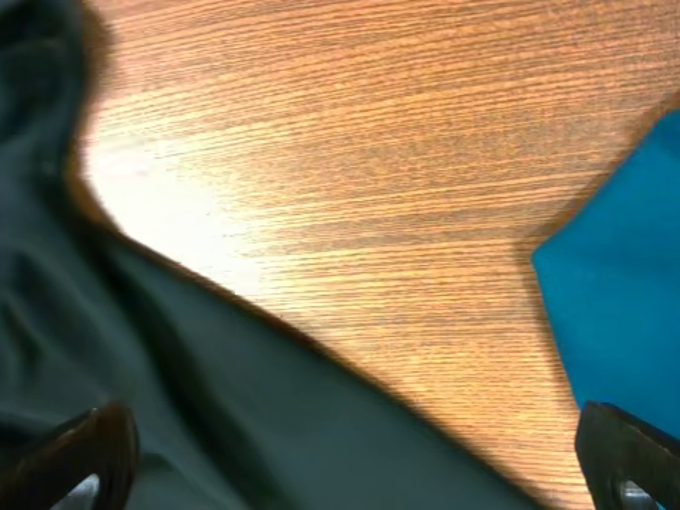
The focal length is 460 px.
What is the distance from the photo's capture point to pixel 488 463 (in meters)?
0.216

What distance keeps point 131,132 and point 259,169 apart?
77 mm

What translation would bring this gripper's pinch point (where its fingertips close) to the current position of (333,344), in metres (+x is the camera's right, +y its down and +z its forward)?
(-0.008, 0.010, 0.136)

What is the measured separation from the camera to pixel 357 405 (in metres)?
0.229

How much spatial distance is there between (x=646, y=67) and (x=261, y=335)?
217 mm

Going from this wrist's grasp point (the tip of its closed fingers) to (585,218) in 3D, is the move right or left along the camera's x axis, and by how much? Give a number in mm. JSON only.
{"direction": "right", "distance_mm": 101}

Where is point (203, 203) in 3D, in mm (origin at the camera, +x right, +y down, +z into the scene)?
(-70, -27, 243)

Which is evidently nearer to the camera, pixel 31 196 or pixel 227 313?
pixel 227 313

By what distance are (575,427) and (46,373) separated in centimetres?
28.6

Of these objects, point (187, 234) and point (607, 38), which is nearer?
point (607, 38)

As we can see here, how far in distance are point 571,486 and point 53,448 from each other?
0.217m

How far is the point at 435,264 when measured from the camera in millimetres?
215

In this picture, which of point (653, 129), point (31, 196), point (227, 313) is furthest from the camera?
point (31, 196)

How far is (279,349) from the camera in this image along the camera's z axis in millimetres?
238

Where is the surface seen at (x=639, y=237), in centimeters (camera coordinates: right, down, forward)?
(12.8, -0.8, 18.8)

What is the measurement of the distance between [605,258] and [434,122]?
0.097 metres

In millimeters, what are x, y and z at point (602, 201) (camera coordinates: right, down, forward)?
(113, -23, 191)

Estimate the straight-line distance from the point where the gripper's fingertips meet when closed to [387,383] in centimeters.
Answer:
13.5

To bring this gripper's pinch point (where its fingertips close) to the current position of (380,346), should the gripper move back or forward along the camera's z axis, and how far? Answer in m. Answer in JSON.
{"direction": "forward", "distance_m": 0.130}

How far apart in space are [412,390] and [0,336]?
242mm

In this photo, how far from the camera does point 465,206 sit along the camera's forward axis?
21.0cm

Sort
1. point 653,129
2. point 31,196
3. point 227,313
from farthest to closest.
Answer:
point 31,196
point 227,313
point 653,129

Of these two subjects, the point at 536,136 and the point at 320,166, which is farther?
the point at 320,166

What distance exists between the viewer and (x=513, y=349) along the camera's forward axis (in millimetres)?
209

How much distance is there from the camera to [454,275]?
214 millimetres

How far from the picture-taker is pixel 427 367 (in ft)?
0.721

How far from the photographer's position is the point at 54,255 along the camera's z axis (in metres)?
0.266
